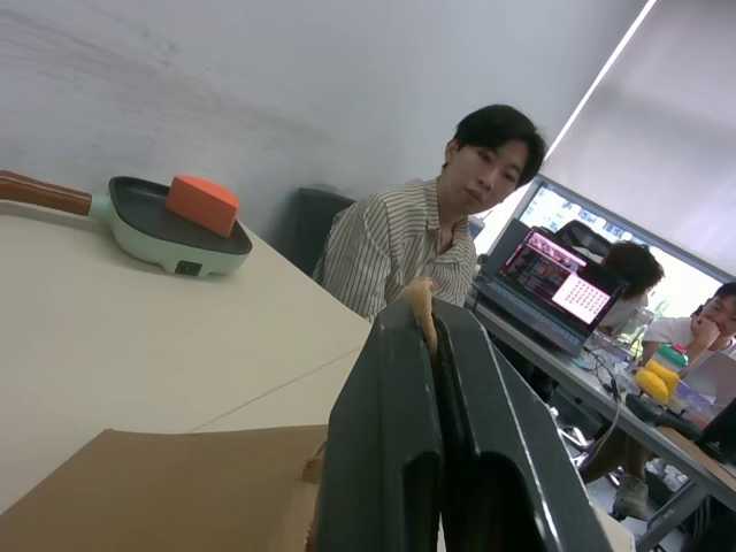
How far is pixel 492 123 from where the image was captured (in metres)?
0.950

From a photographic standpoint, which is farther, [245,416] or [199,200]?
[199,200]

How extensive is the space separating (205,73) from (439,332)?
832 mm

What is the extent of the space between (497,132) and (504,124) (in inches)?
0.82

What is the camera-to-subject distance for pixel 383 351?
7.0cm

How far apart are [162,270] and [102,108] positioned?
280 millimetres

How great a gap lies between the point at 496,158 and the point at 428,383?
3.233ft

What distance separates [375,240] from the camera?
3.633 feet

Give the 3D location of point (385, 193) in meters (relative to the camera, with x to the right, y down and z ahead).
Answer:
(0.055, -0.213, 1.149)

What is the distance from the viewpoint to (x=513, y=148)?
0.958 meters

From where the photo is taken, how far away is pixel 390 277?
1162 mm

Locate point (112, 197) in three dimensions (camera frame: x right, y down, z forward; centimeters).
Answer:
(-34.0, -11.0, 61.0)

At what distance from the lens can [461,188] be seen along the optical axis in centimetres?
103.5

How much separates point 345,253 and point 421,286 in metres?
1.053

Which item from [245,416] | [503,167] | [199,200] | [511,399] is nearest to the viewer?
[511,399]

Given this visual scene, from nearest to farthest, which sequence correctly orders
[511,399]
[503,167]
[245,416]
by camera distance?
[511,399]
[245,416]
[503,167]

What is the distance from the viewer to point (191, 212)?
2.354ft

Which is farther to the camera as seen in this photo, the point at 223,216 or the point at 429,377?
the point at 223,216

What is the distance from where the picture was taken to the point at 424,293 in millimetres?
84

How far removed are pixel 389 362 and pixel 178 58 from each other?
804 mm

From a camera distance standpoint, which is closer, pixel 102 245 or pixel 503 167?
pixel 102 245

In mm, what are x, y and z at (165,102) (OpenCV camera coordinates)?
(-327, -289, 741)

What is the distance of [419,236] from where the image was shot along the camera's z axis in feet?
3.690
